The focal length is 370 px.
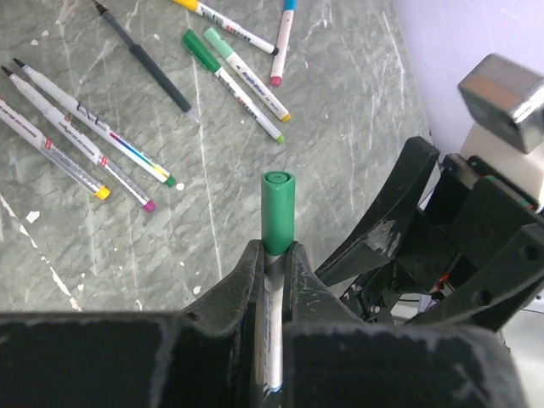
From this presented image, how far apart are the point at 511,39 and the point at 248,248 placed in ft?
2.05

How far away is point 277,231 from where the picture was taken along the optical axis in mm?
134

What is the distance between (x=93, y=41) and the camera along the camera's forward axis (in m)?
0.29

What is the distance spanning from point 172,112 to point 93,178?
93 mm

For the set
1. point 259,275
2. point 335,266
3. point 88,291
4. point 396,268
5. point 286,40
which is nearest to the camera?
point 259,275

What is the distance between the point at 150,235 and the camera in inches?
12.37

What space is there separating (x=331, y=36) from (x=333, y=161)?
0.544ft

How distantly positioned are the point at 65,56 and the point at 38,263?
15.1 centimetres

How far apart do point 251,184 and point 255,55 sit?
13.9 centimetres

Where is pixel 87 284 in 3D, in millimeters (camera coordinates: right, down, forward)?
(-137, 60, 282)

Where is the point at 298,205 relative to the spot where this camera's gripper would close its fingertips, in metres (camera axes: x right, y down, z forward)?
(0.028, -0.017, 0.279)

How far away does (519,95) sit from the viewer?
0.16 metres

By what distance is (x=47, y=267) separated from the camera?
0.27 metres

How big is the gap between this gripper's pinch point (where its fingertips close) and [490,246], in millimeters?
134

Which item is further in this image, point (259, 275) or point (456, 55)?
point (456, 55)

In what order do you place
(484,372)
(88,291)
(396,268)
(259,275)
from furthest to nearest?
(396,268) > (88,291) > (259,275) > (484,372)

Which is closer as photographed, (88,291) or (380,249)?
(380,249)

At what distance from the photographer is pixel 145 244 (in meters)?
0.31

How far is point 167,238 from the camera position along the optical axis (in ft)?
1.06

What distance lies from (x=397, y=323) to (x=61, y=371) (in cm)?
58.3

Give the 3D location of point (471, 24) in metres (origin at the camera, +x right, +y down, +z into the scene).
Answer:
(0.325, -0.293, 0.574)

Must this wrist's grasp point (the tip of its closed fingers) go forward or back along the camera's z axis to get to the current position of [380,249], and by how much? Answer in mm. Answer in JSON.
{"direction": "forward", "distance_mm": 108}

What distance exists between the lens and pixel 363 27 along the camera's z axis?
0.53 metres

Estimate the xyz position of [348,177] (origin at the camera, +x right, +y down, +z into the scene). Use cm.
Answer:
(10.3, -3.6, 49.1)

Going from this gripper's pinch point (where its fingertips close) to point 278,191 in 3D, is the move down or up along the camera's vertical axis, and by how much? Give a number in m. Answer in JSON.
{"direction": "up", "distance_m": 0.023}

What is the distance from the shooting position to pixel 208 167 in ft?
1.16

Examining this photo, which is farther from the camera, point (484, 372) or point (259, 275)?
point (259, 275)
